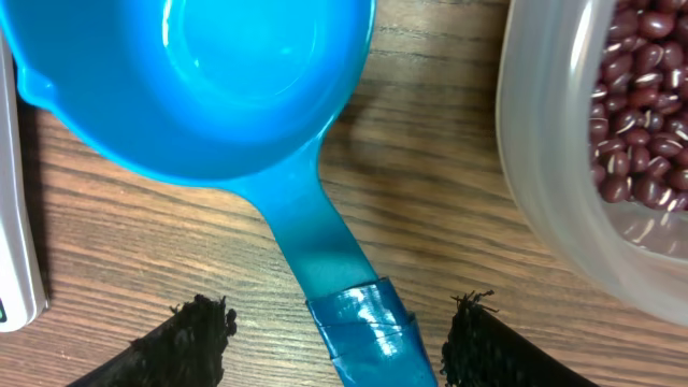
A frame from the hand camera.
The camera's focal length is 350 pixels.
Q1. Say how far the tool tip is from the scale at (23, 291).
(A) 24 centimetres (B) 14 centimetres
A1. B

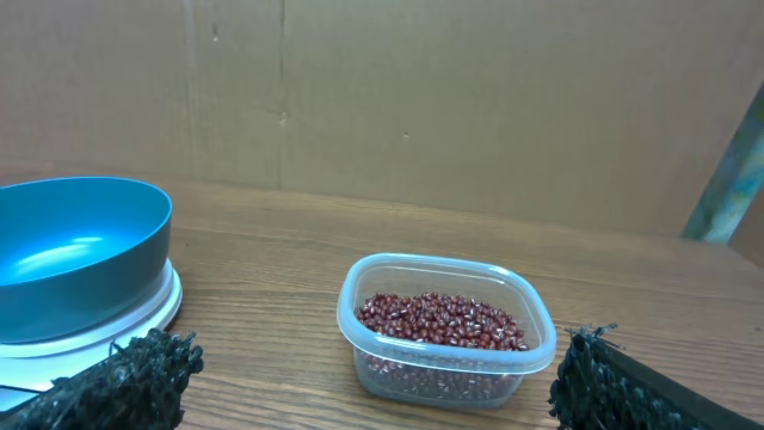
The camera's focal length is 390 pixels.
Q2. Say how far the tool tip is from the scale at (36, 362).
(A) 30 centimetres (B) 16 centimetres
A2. A

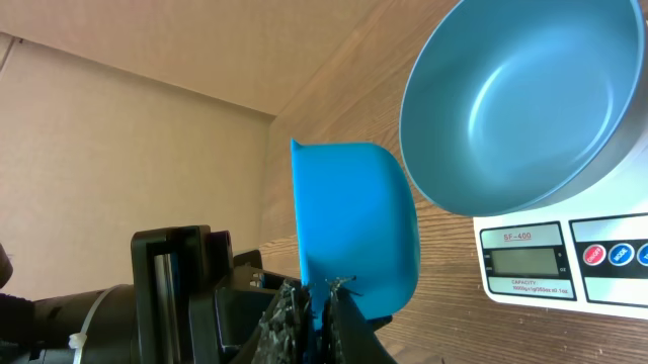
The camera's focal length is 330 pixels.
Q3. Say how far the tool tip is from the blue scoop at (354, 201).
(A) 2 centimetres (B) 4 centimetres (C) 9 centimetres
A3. B

